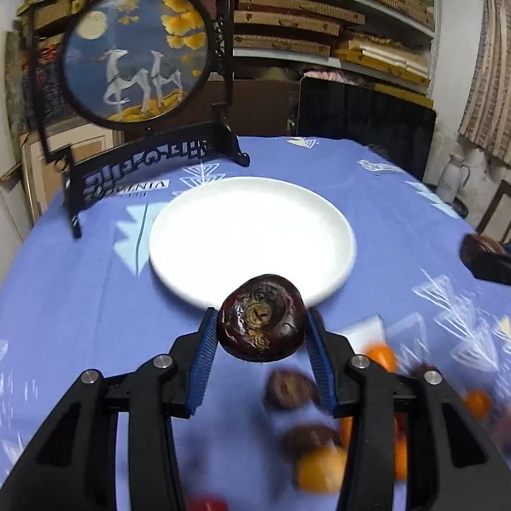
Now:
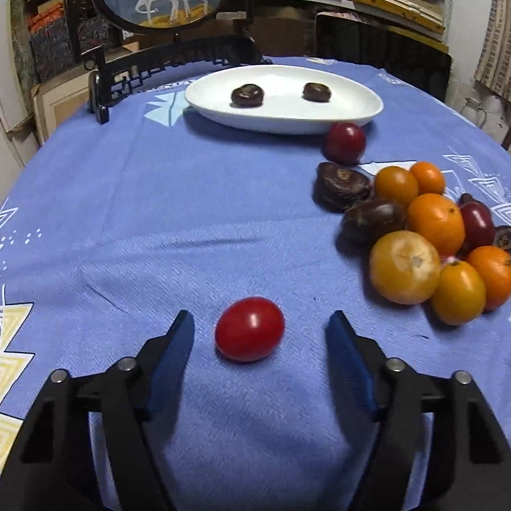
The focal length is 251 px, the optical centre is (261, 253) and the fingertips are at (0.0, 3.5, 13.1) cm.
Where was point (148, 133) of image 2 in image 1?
[117, 280]
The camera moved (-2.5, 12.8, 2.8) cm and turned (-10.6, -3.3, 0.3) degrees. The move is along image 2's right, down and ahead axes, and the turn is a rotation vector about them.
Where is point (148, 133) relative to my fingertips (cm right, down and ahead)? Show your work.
Same point in image 1: (117, 280)
Lens distortion: too large to triangulate
Depth ≈ 25.7 cm
Right of the camera ≈ -13.7 cm
Down from the camera ≈ -14.6 cm
From the fingertips = (right, down, depth) - fingertips = (-13.7, -14.6, 25.7) - (0.0, 3.5, 13.1) = (-13.7, -18.1, 12.6) cm
Is that point where the fingertips would close? no
